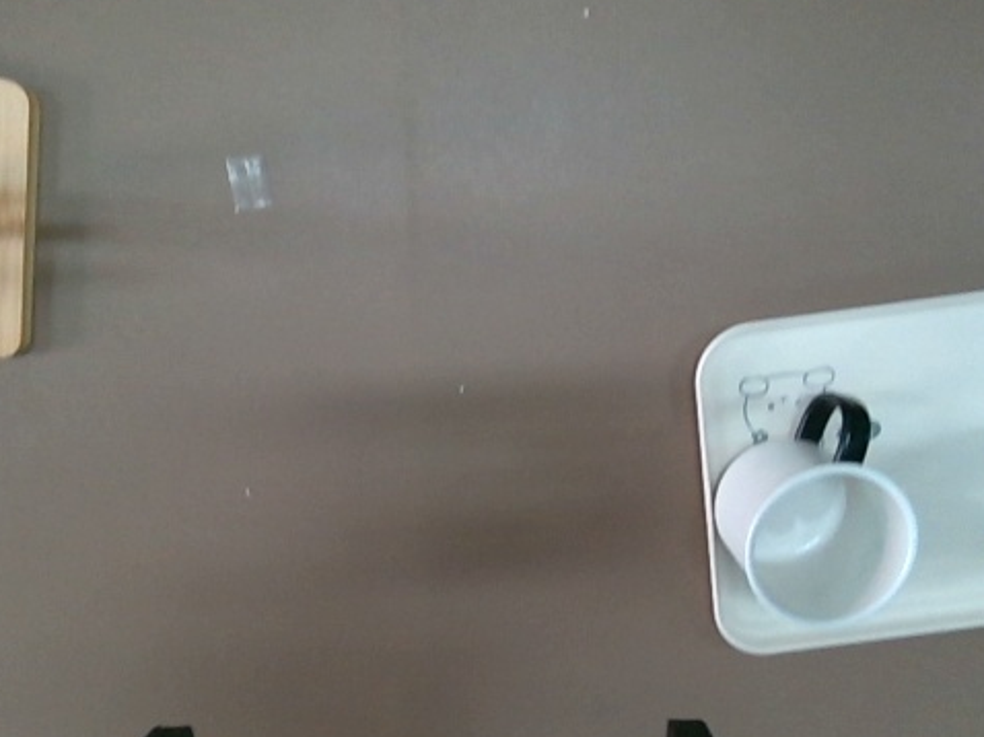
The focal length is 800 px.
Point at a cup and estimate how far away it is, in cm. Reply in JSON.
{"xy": [820, 532], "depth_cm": 51.4}
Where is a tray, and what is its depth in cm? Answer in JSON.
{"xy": [962, 377], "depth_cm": 49.3}
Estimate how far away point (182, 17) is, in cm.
44.7
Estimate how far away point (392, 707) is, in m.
0.542
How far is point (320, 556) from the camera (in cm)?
51.8
